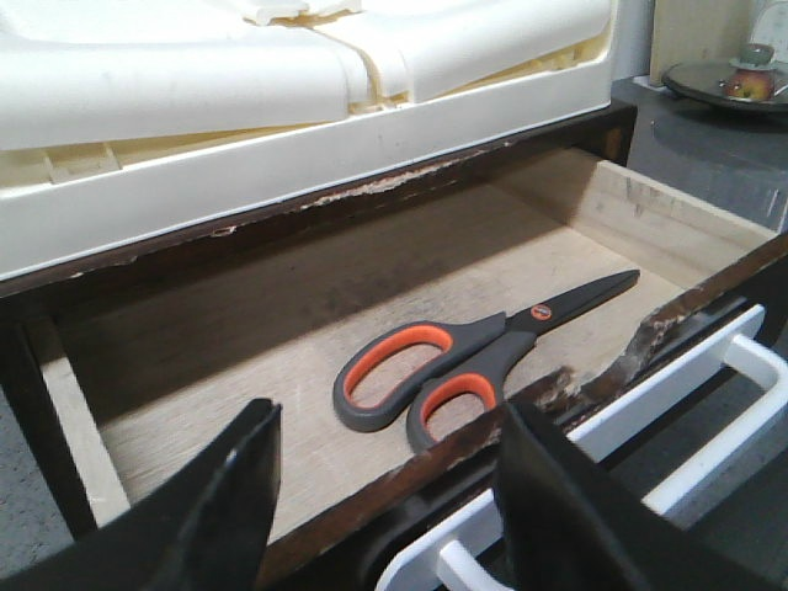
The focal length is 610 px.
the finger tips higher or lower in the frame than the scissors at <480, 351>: lower
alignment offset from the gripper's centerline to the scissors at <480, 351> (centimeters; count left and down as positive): (-4.7, 7.5)
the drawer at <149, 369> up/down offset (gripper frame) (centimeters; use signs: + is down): 7.6
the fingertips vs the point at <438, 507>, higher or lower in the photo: higher
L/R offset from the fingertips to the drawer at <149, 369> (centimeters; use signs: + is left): 11.6
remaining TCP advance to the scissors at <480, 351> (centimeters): 17.7
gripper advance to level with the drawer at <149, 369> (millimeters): 164
